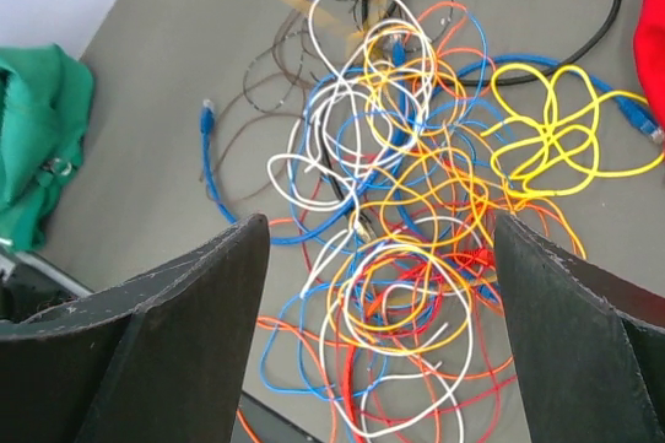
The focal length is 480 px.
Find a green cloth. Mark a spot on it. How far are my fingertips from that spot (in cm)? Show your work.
Where the fingertips would meet: at (380, 225), depth ≈ 14.9 cm
Green cloth: at (44, 85), depth ≈ 55.6 cm
Ahead = object depth − fingertip depth = 55.6 − 14.9 = 40.7 cm
Right of the fingertips ≈ -40.3 cm
Down from the fingertips ≈ -10.7 cm
Distance = √(ahead² + right² + down²) = √(40.7² + (-40.3)² + (-10.7)²) = 58.3 cm
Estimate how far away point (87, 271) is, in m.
0.535
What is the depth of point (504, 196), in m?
0.407
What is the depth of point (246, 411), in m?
0.414
